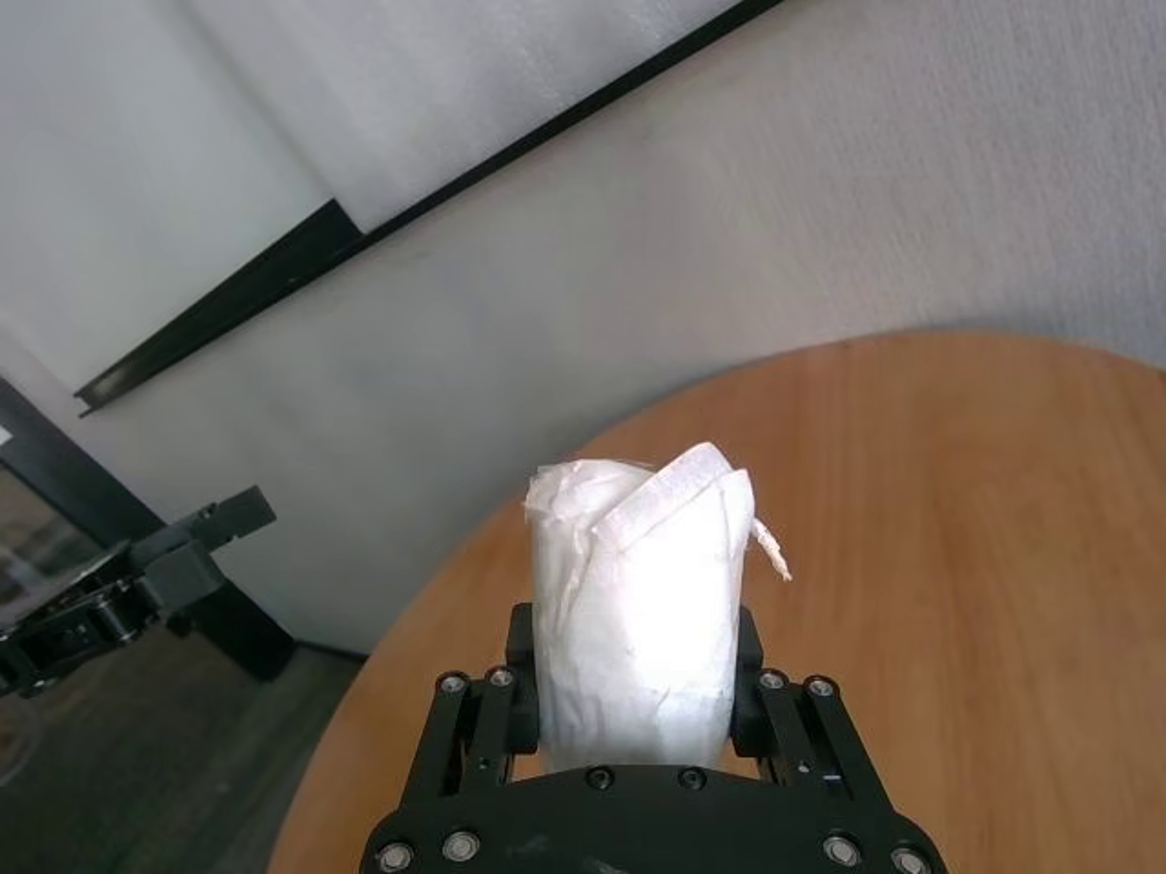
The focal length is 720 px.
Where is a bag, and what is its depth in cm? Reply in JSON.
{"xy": [638, 603], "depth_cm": 12.8}
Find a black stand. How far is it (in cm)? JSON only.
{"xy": [128, 583], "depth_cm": 28.6}
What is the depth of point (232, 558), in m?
2.051
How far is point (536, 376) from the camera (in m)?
0.771
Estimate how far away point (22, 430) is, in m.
1.845
